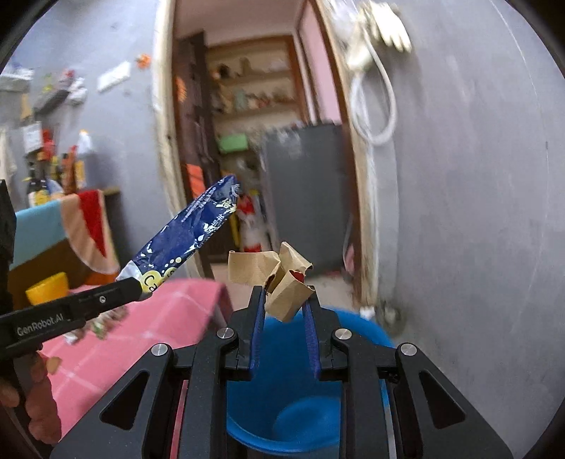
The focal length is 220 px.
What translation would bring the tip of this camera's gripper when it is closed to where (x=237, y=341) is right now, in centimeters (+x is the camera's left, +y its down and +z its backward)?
(1.7, 0.4, 5.5)

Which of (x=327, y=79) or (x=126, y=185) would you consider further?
(x=327, y=79)

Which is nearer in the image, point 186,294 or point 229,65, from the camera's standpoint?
point 186,294

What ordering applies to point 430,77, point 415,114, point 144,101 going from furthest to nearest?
point 144,101, point 415,114, point 430,77

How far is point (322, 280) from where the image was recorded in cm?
122.6

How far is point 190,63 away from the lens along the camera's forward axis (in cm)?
118.2

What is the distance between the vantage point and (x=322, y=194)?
1113mm

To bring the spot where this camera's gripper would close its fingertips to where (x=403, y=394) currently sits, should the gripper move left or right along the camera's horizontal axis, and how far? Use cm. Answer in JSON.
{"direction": "right", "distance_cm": 3.9}

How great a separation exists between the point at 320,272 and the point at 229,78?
1.847 m

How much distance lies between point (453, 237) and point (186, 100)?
174.5 cm

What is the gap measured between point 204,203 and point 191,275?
2.304ft

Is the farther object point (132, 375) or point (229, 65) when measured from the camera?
point (229, 65)

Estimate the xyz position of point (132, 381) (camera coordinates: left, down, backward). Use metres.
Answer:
(0.048, 0.048, -0.046)

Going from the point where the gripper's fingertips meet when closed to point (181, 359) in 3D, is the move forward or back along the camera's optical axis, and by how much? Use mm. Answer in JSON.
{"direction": "back", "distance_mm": 65}

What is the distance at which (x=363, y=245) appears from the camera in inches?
33.16

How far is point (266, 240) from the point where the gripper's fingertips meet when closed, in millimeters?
1595

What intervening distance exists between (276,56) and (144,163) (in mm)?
1854

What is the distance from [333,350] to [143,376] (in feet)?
0.229

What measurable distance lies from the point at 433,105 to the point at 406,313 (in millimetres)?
774

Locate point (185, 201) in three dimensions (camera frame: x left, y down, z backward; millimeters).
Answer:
(358, -127, -761)

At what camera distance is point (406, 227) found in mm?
715

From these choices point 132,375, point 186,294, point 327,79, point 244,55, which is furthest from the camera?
point 244,55

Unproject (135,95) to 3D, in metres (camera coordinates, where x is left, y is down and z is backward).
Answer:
(0.558, -0.534, -0.561)

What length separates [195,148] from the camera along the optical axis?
1.383 metres

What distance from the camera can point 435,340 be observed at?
537 mm

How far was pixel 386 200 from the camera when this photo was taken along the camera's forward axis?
0.745 meters

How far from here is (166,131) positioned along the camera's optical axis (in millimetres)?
632
